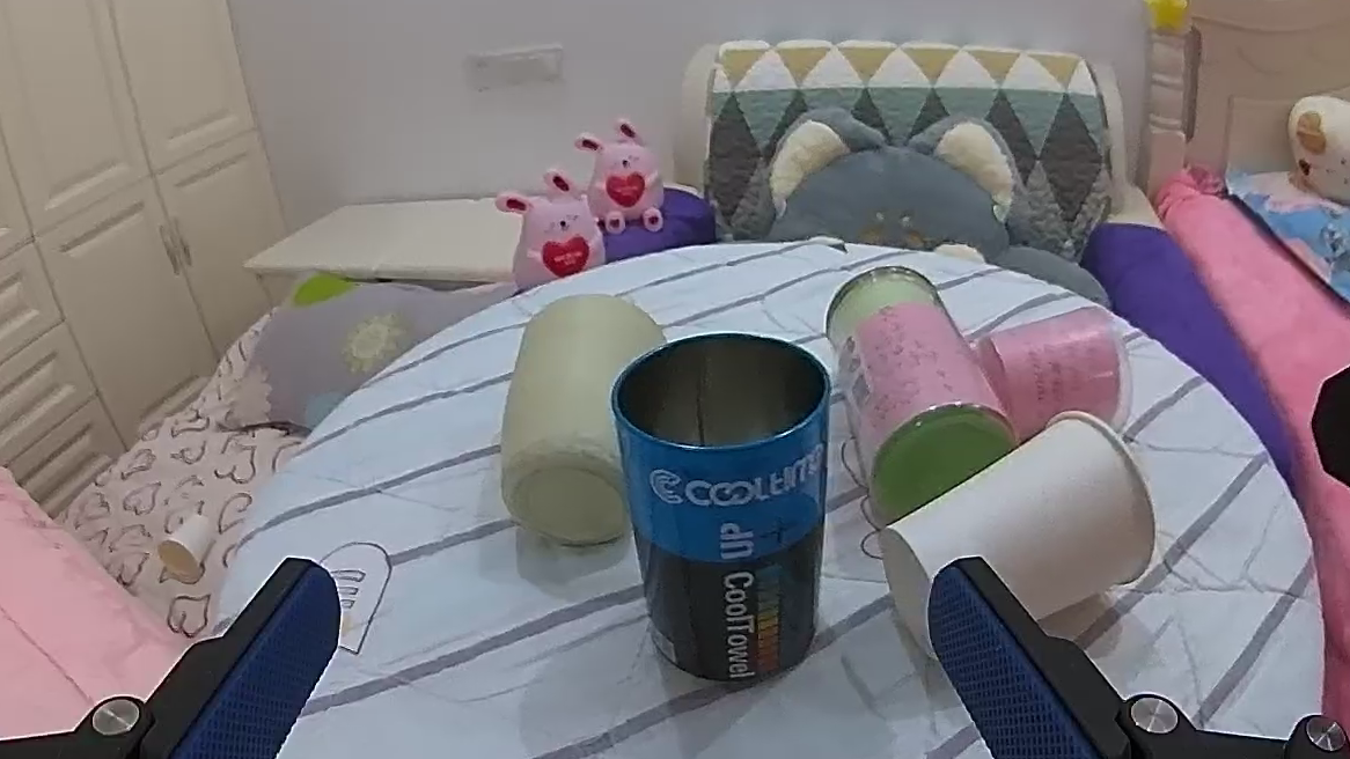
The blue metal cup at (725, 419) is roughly 5.9 cm across.
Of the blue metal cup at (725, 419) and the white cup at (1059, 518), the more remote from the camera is the blue metal cup.
